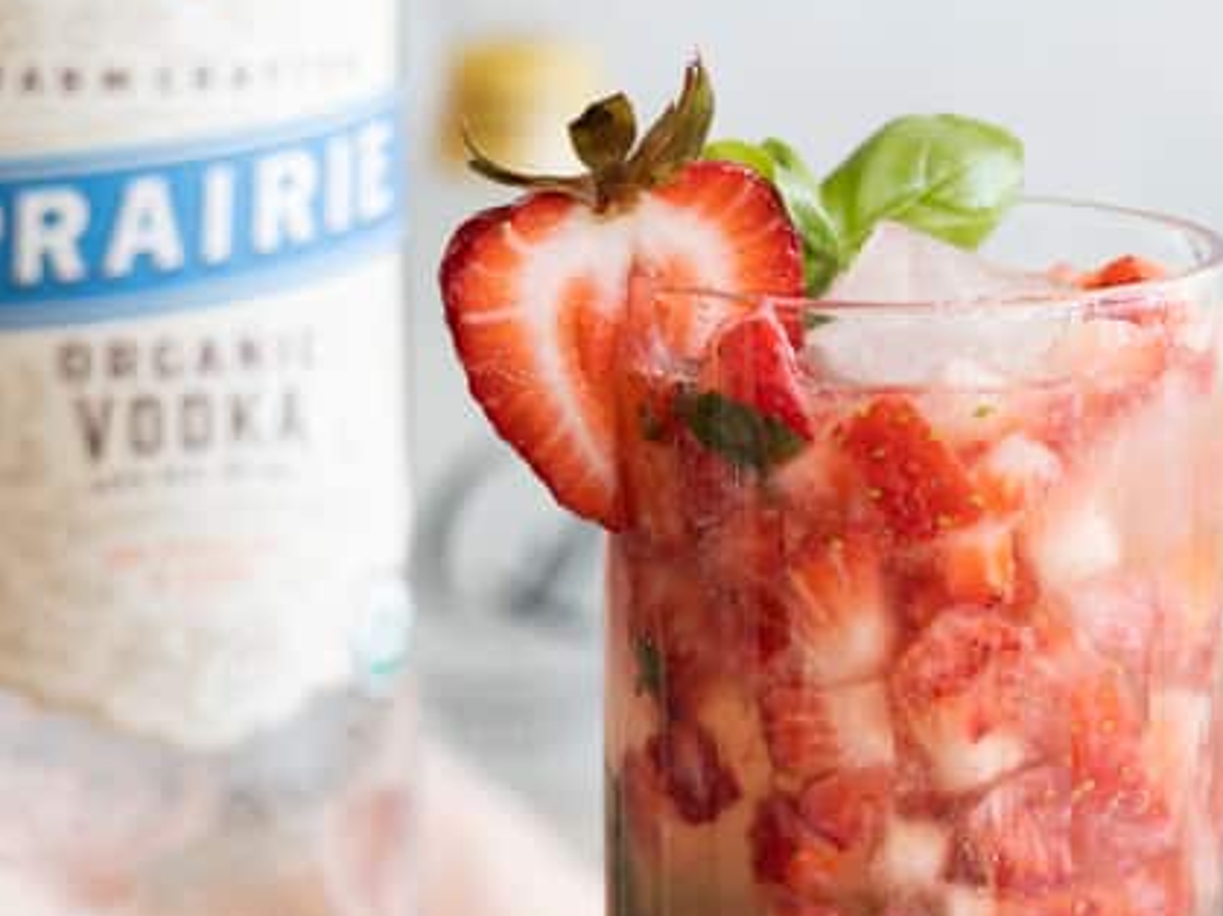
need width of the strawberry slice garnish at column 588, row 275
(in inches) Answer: About 1.6in.
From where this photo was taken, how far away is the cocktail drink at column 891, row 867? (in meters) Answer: Estimated at 0.626m.
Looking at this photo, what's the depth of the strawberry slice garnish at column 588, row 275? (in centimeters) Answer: The camera is 62.6cm from the strawberry slice garnish at column 588, row 275.
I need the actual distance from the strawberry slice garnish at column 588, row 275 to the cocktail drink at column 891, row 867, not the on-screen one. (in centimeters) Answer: Best guess: 6.6cm.
